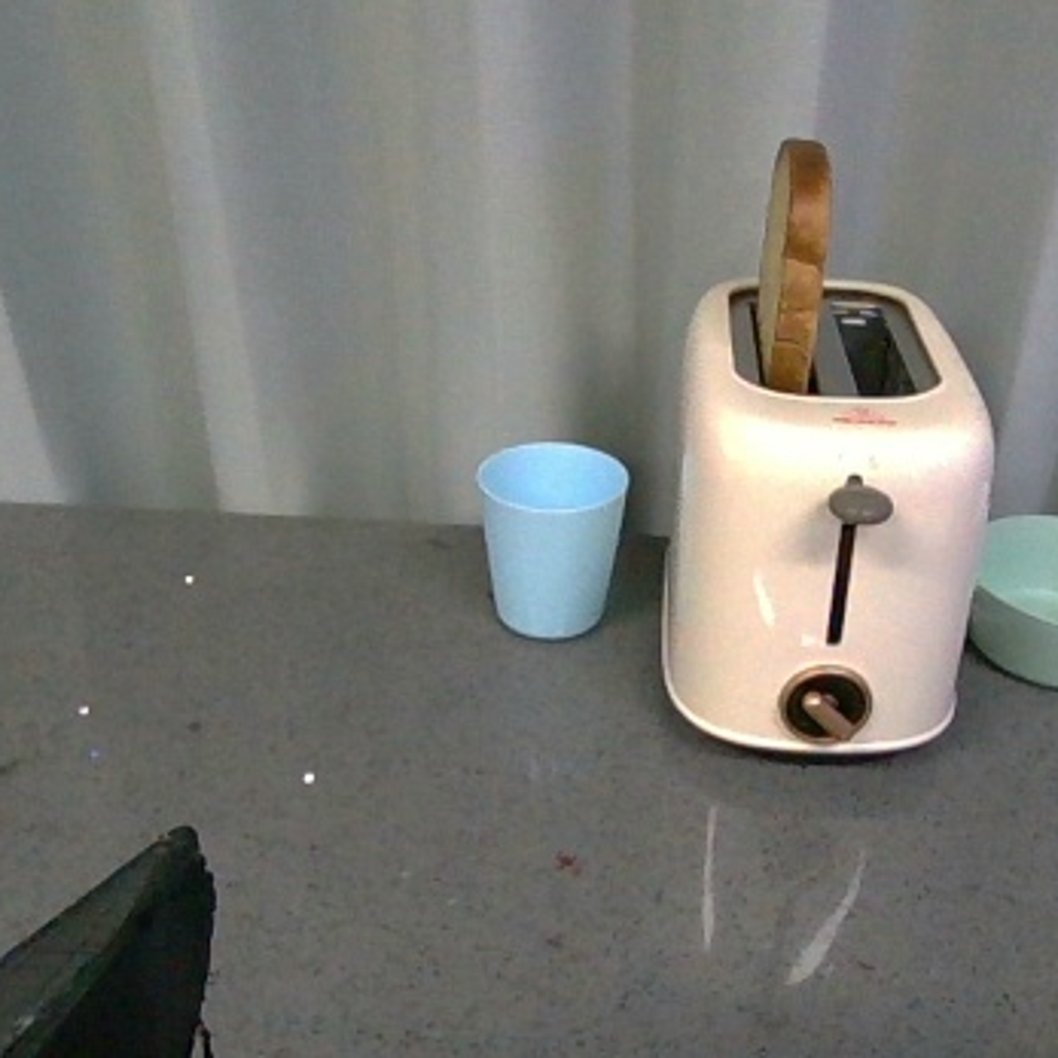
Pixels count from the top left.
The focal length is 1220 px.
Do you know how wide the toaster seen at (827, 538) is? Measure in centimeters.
12.7 centimeters
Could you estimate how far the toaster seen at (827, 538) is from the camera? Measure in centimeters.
48.9 centimeters
